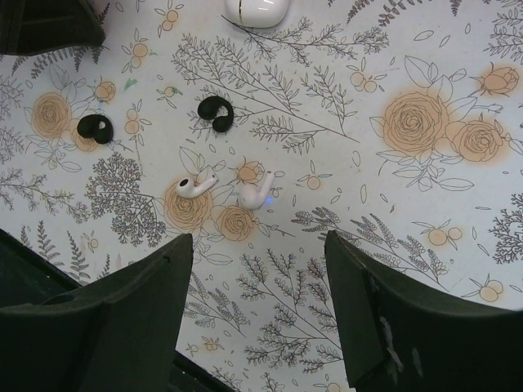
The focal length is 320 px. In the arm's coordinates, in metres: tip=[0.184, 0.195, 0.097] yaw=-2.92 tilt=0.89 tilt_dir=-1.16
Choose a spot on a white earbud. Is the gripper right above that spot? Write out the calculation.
White earbud: at (251, 199)
Where the gripper would land: (286, 226)
Gap right in the image ≈ -0.023 m
Gap up in the image ≈ 0.019 m
Image right, in the arm's axes = (cos(yaw), sin(yaw)) = (cos(-2.92), sin(-2.92)) = (-0.976, -0.220)
Image up, in the arm's axes = (-sin(yaw), cos(yaw)) = (0.220, -0.976)
Move = gap right × image right + gap up × image up = -0.023 × (-0.976, -0.220) + 0.019 × (0.220, -0.976) = (0.027, -0.013) m
Target = tip + move = (0.184, 0.195) + (0.027, -0.013) = (0.211, 0.182) m
Distance to move = √(0.027² + (-0.013)²) = 0.030 m
Lined up (within 0.02 m)? 0.030 ≥ 0.02, so no
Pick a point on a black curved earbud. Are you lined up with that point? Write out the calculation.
Black curved earbud: at (209, 106)
Where the gripper would land: (286, 226)
Gap right in the image ≈ -0.054 m
Gap up in the image ≈ 0.086 m
Image right, in the arm's axes = (cos(yaw), sin(yaw)) = (cos(-2.92), sin(-2.92)) = (-0.976, -0.220)
Image up, in the arm's axes = (-sin(yaw), cos(yaw)) = (0.220, -0.976)
Move = gap right × image right + gap up × image up = -0.054 × (-0.976, -0.220) + 0.086 × (0.220, -0.976) = (0.072, -0.072) m
Target = tip + move = (0.184, 0.195) + (0.072, -0.072) = (0.256, 0.123) m
Distance to move = √(0.072² + (-0.072)²) = 0.102 m
Lined up (within 0.02 m)? 0.102 ≥ 0.02, so no
